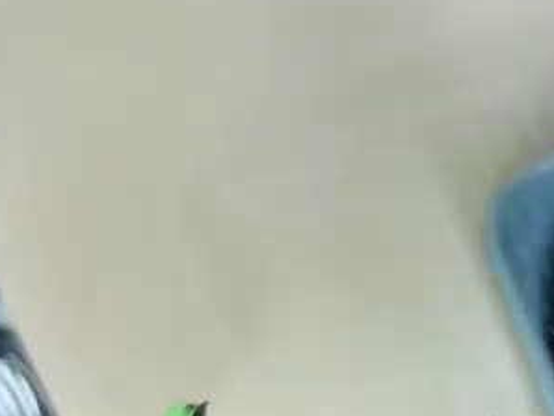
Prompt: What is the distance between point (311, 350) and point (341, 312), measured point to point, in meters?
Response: 0.029 meters

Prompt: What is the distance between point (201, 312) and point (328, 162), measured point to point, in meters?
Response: 0.116 meters

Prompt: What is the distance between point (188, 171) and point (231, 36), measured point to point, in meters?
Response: 0.081 meters

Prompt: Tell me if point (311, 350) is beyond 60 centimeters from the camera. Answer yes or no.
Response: No

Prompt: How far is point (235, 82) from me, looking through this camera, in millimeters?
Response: 375 millimeters

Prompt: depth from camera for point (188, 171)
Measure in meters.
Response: 0.386 meters

